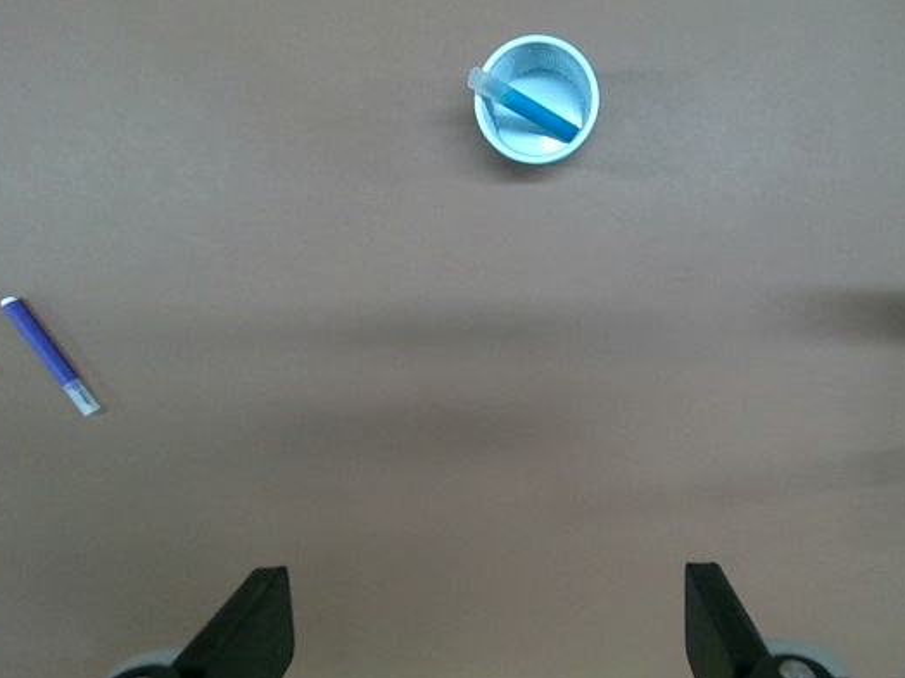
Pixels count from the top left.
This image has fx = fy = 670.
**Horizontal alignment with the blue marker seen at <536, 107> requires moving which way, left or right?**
right

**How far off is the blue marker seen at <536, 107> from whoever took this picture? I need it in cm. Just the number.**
51.9

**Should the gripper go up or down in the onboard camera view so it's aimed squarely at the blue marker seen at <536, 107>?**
up

